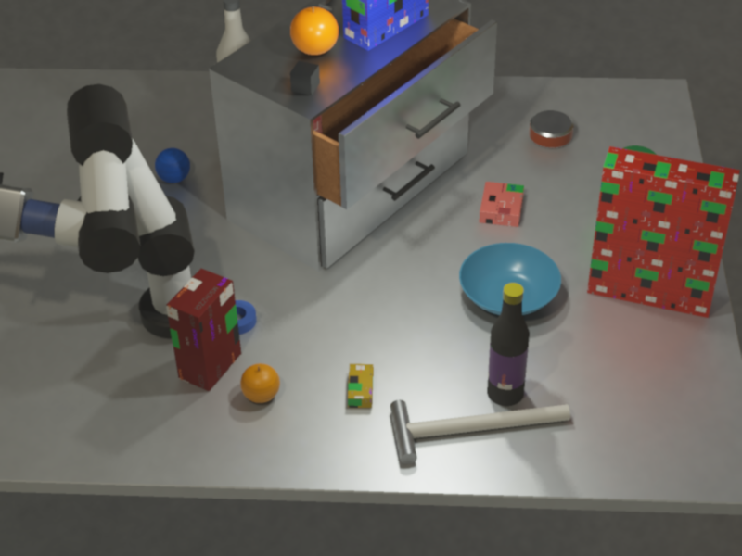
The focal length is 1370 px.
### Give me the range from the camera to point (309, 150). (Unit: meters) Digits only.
2.23

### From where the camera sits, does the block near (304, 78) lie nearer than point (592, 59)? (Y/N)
Y

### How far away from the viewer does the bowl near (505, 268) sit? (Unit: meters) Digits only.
2.40

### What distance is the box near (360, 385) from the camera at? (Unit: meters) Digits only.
2.19

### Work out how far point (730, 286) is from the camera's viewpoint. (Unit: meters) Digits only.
3.64

